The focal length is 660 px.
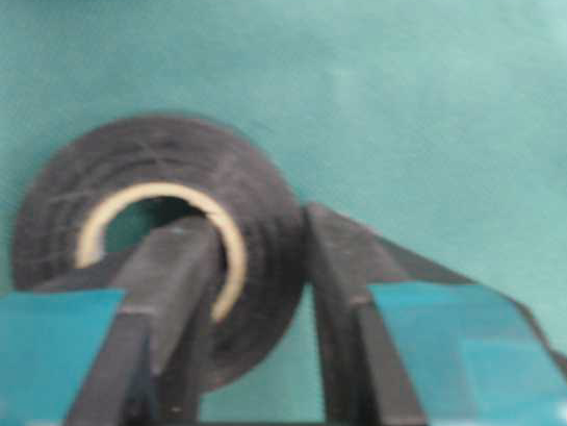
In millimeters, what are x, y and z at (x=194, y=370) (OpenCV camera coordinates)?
(-17, 29, 123)

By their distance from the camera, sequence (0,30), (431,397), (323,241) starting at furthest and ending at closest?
(0,30) > (323,241) > (431,397)

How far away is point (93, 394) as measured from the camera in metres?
0.071

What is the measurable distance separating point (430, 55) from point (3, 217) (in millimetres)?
116

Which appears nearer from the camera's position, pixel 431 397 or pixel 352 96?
pixel 431 397

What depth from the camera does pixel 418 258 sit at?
122 mm

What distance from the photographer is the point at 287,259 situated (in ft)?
0.489

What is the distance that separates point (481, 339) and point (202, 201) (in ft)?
0.241

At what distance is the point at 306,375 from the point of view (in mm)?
182

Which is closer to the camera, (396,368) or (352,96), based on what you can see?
(396,368)

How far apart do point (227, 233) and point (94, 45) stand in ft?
0.195

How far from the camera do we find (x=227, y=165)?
14.1 centimetres

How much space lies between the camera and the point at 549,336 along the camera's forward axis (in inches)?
7.36

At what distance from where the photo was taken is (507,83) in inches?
6.79

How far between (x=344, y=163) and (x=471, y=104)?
0.036m

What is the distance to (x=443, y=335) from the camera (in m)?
0.084

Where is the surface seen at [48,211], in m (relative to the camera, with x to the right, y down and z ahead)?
(-0.050, 0.000, 0.140)
